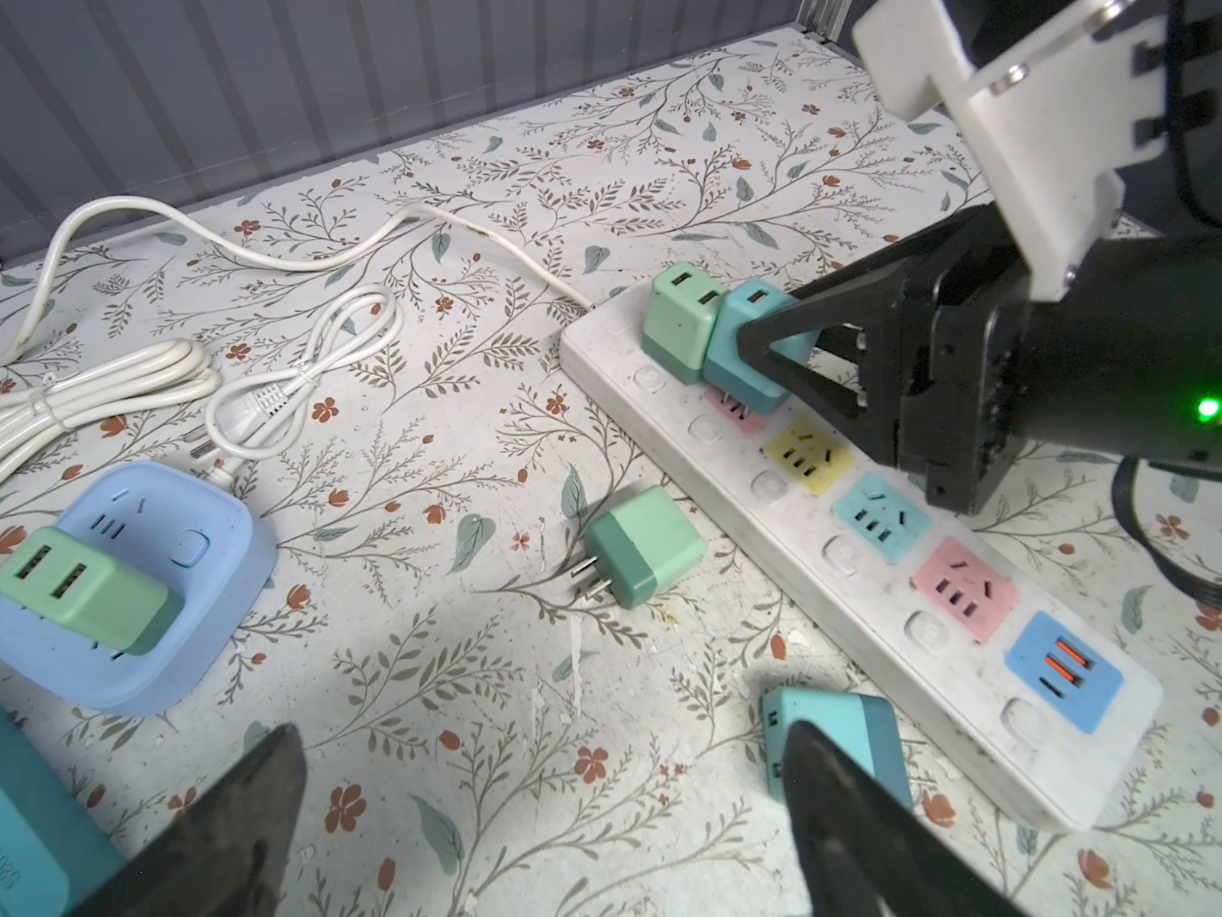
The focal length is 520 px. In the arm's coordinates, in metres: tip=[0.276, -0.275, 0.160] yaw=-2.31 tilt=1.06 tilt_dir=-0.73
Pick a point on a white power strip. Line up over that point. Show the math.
White power strip: pixel (1048, 769)
Where the gripper would land: (543, 798)
Gap right in the picture: about 0.191 m
Gap up in the picture: about 0.005 m
Picture right, in the arm's axes = (cos(yaw), sin(yaw)) = (cos(-2.31), sin(-2.31)) = (-0.674, -0.739)
Picture up, in the arm's axes = (-sin(yaw), cos(yaw)) = (0.739, -0.674)
Move = gap right * picture right + gap up * picture up = 0.191 * (-0.674, -0.739) + 0.005 * (0.739, -0.674) = (-0.125, -0.145) m
Goal = tip + move = (0.276, -0.275) + (-0.125, -0.145) = (0.151, -0.420) m
Distance to move = sqrt((-0.125)^2 + (-0.145)^2) = 0.191 m
Lined up before the move (within 0.02 m)? 0.191 >= 0.02, so no
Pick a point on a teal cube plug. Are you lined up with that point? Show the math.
Teal cube plug: pixel (686, 291)
Where the gripper would land: (543, 798)
Gap right in the picture: about 0.074 m
Gap up in the picture: about 0.196 m
Picture right, in the arm's axes = (cos(yaw), sin(yaw)) = (cos(-2.31), sin(-2.31)) = (-0.674, -0.739)
Picture up, in the arm's axes = (-sin(yaw), cos(yaw)) = (0.739, -0.674)
Move = gap right * picture right + gap up * picture up = 0.074 * (-0.674, -0.739) + 0.196 * (0.739, -0.674) = (0.095, -0.187) m
Goal = tip + move = (0.276, -0.275) + (0.095, -0.187) = (0.371, -0.462) m
Distance to move = sqrt(0.095^2 + (-0.187)^2) = 0.210 m
Lined up (within 0.02 m)? 0.210 >= 0.02, so no
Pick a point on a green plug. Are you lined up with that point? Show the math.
Green plug: pixel (65, 581)
Where the gripper would land: (543, 798)
Gap right in the picture: about -0.173 m
Gap up in the picture: about 0.060 m
Picture right, in the arm's axes = (cos(yaw), sin(yaw)) = (cos(-2.31), sin(-2.31)) = (-0.674, -0.739)
Picture up, in the arm's axes = (-sin(yaw), cos(yaw)) = (0.739, -0.674)
Move = gap right * picture right + gap up * picture up = -0.173 * (-0.674, -0.739) + 0.060 * (0.739, -0.674) = (0.161, 0.087) m
Goal = tip + move = (0.276, -0.275) + (0.161, 0.087) = (0.437, -0.188) m
Distance to move = sqrt(0.161^2 + 0.087^2) = 0.183 m
Lined up (within 0.02 m)? 0.183 >= 0.02, so no
